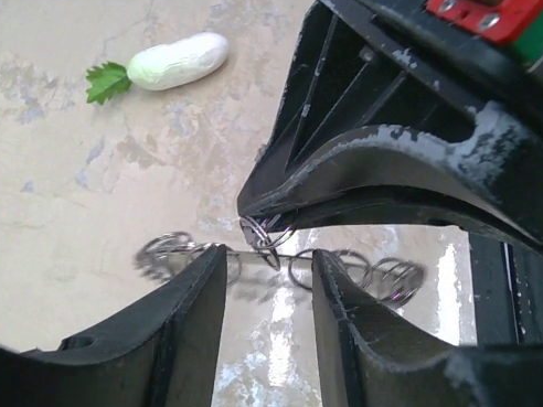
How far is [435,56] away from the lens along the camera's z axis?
62 millimetres

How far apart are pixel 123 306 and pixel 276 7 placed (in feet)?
1.419

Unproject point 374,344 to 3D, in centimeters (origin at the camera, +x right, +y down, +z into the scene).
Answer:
(1.7, 2.4, 7.2)

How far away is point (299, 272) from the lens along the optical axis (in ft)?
1.486

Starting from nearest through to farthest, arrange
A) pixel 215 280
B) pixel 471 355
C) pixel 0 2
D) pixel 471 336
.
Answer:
pixel 471 355
pixel 215 280
pixel 471 336
pixel 0 2

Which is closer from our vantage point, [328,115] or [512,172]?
[512,172]

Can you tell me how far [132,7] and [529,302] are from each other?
25.05 inches

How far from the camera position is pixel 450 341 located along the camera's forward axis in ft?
1.334

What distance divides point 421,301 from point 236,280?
0.189 metres

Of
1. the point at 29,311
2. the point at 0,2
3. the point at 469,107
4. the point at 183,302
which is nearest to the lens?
the point at 469,107

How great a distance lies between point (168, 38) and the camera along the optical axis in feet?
1.957

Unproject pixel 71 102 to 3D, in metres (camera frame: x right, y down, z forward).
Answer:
(-0.269, -0.137, 0.583)

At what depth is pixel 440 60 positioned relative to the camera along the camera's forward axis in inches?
2.37

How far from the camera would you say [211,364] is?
11.8cm

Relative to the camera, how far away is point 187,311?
0.091 meters

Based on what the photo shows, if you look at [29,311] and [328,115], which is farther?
[29,311]

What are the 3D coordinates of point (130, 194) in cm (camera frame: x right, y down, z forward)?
(-16.6, -1.1, 51.8)

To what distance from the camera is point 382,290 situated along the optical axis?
0.433 m

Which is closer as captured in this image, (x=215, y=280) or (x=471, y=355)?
(x=471, y=355)

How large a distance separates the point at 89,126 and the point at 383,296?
0.419m

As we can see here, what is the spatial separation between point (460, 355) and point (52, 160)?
1.971 feet

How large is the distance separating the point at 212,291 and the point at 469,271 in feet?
1.249

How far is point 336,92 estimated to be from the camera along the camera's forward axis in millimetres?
120
